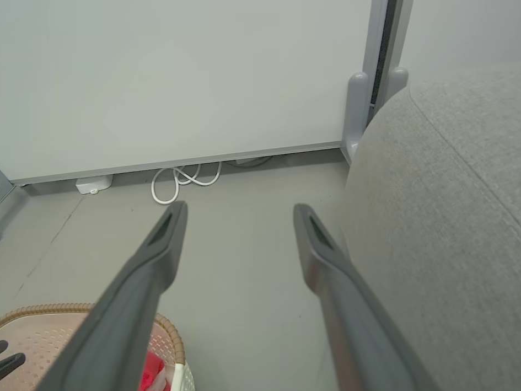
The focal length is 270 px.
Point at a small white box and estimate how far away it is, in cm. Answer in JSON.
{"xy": [93, 183], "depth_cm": 76.9}
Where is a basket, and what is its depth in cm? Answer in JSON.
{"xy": [37, 328], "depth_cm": 36.6}
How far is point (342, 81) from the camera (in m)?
0.563
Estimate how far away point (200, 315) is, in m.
0.478
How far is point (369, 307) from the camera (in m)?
0.064
